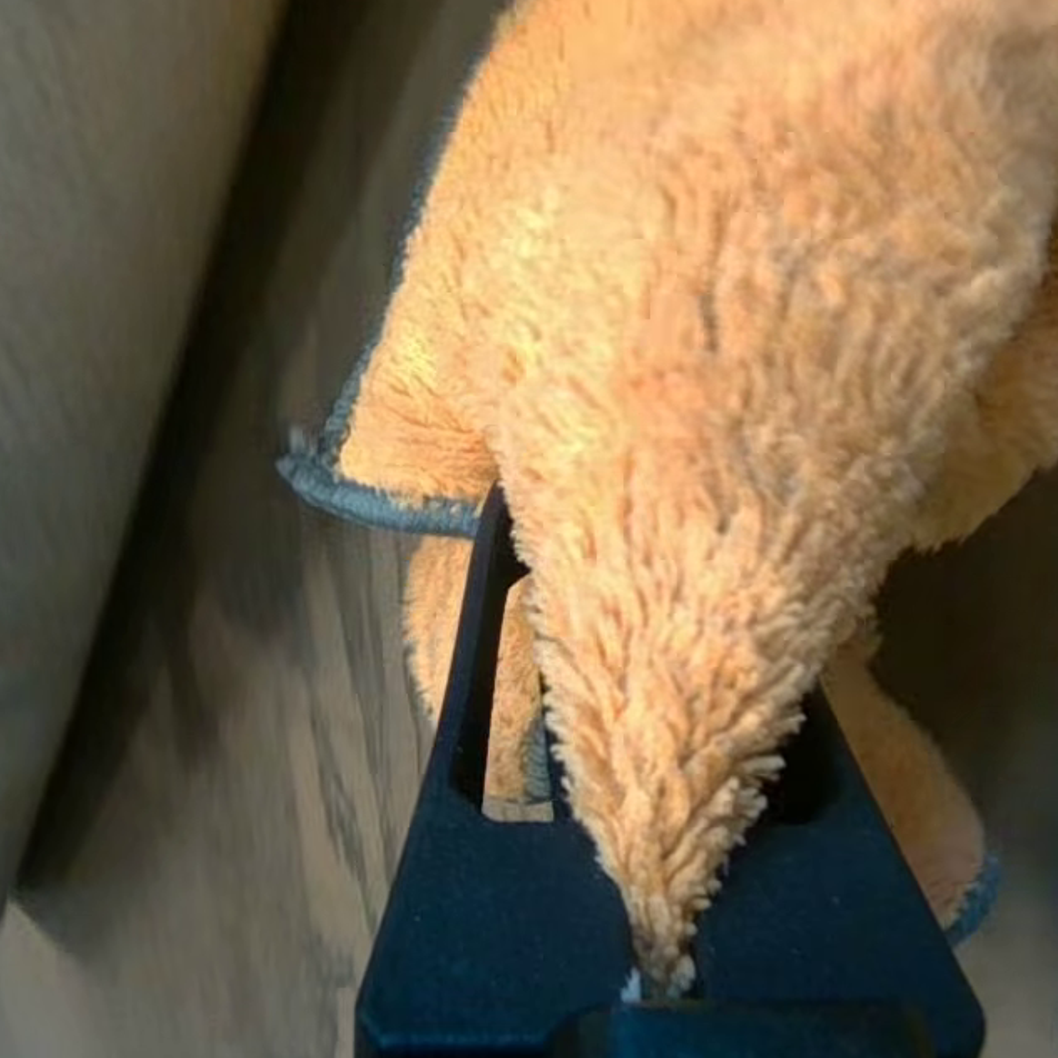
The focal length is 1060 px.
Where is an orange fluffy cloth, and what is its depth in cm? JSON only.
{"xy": [824, 137], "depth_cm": 8.6}
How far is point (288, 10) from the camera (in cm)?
18.9
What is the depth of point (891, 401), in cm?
8.2
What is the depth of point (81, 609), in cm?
25.3
